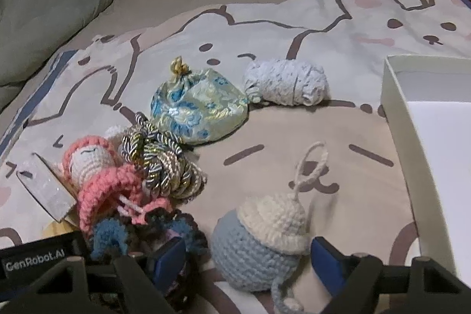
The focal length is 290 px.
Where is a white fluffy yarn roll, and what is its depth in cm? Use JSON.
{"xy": [290, 82], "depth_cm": 23.5}
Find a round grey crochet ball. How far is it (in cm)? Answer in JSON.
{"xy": [247, 264], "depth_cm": 13.8}
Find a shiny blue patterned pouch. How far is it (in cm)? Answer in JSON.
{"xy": [201, 106], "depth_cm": 24.1}
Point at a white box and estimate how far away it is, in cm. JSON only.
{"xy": [470, 124], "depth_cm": 20.2}
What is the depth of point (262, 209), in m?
0.144
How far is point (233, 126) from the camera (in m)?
0.250
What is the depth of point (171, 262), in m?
0.114
